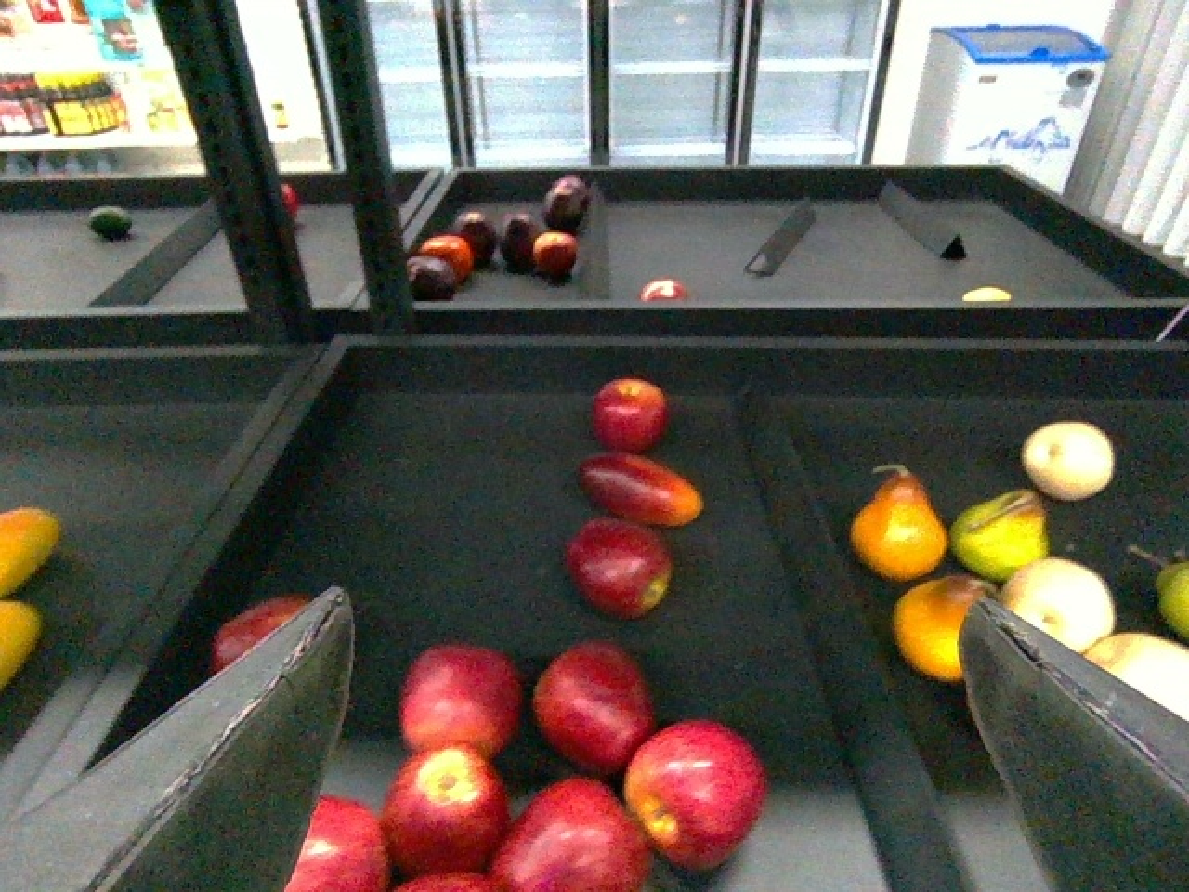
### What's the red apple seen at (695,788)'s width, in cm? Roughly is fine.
8 cm

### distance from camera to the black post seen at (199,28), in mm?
740 mm

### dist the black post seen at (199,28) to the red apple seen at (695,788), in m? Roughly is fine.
0.84 m

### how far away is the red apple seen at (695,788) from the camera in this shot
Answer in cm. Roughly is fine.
44 cm

